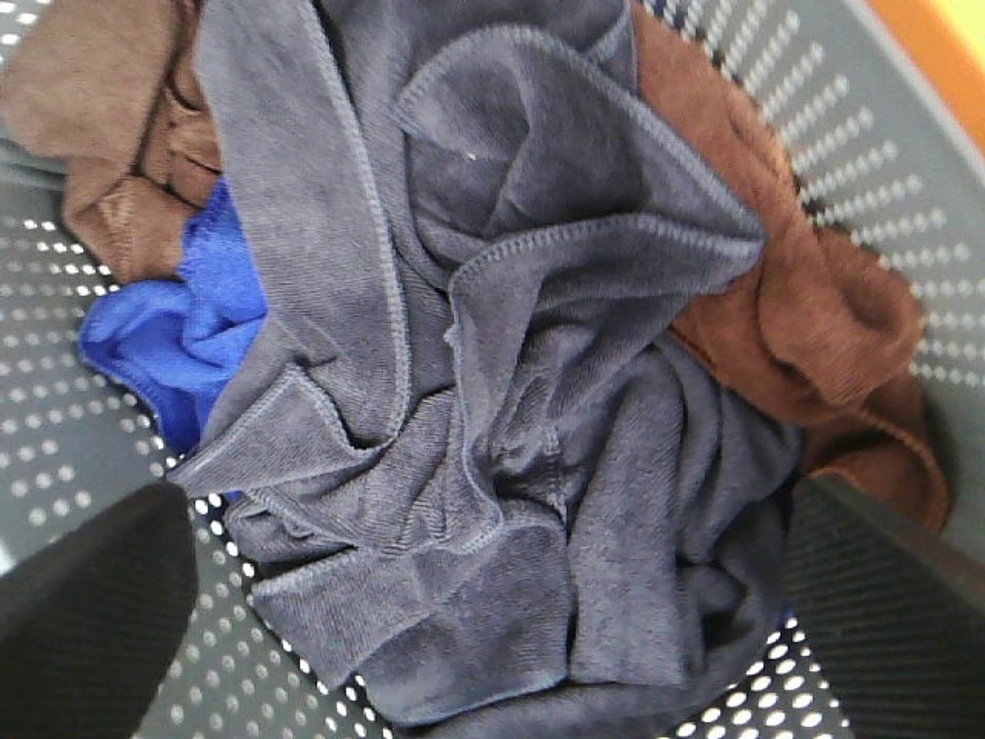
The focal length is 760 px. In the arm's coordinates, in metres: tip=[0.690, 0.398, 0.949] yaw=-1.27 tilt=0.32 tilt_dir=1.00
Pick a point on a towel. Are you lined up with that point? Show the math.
Towel: at (508, 417)
Spot straight below the gripper: (575, 369)
Offset right in the picture ≈ -0.023 m
Offset up in the picture ≈ -0.017 m
Picture right, in the arm's axes = (cos(yaw), sin(yaw)) = (cos(-1.27), sin(-1.27)) = (0.296, -0.955)
Picture up, in the arm's axes = (-sin(yaw), cos(yaw)) = (0.955, 0.296)
Move = offset right × picture right + offset up × picture up = -0.023 × (0.296, -0.955) + (-0.017) × (0.955, 0.296) = (-0.023, 0.017) m
Target = tip + move = (0.690, 0.398) + (-0.023, 0.017) = (0.667, 0.415) m
Length of the move = √((-0.023)² + 0.017²) = 0.029 m
Lined up (within 0.02 m)? 0.029 ≥ 0.02, so no
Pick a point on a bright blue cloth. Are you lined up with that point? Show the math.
Bright blue cloth: at (171, 337)
Spot straight below the gripper: (575, 369)
Offset right in the picture ≈ -0.155 m
Offset up in the picture ≈ 0.008 m
Picture right, in the arm's axes = (cos(yaw), sin(yaw)) = (cos(-1.27), sin(-1.27)) = (0.296, -0.955)
Picture up, in the arm's axes = (-sin(yaw), cos(yaw)) = (0.955, 0.296)
Move = offset right × picture right + offset up × picture up = -0.155 × (0.296, -0.955) + 0.008 × (0.955, 0.296) = (-0.038, 0.150) m
Target = tip + move = (0.690, 0.398) + (-0.038, 0.150) = (0.652, 0.548) m
Length of the move = √((-0.038)² + 0.150²) = 0.155 m
Lined up (within 0.02 m)? 0.155 ≥ 0.02, so no
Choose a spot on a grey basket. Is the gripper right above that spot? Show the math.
Grey basket: at (46, 433)
Spot straight below the gripper: (575, 369)
Offset right in the picture ≈ -0.169 m
Offset up in the picture ≈ -0.019 m
Picture right, in the arm's axes = (cos(yaw), sin(yaw)) = (cos(-1.27), sin(-1.27)) = (0.296, -0.955)
Picture up, in the arm's axes = (-sin(yaw), cos(yaw)) = (0.955, 0.296)
Move = offset right × picture right + offset up × picture up = -0.169 × (0.296, -0.955) + (-0.019) × (0.955, 0.296) = (-0.068, 0.156) m
Target = tip + move = (0.690, 0.398) + (-0.068, 0.156) = (0.622, 0.554) m
Length of the move = √((-0.068)² + 0.156²) = 0.170 m
Lined up (within 0.02 m)? 0.170 ≥ 0.02, so no
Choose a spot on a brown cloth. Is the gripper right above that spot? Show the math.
Brown cloth: at (770, 291)
Spot straight below the gripper: (575, 369)
Offset right in the picture ≈ 0.064 m
Offset up in the picture ≈ 0.033 m
Picture right, in the arm's axes = (cos(yaw), sin(yaw)) = (cos(-1.27), sin(-1.27)) = (0.296, -0.955)
Picture up, in the arm's axes = (-sin(yaw), cos(yaw)) = (0.955, 0.296)
Move = offset right × picture right + offset up × picture up = 0.064 × (0.296, -0.955) + 0.033 × (0.955, 0.296) = (0.050, -0.051) m
Target = tip + move = (0.690, 0.398) + (0.050, -0.051) = (0.740, 0.347) m
Length of the move = √(0.050² + (-0.051)²) = 0.071 m
Lined up (within 0.02 m)? 0.071 ≥ 0.02, so no
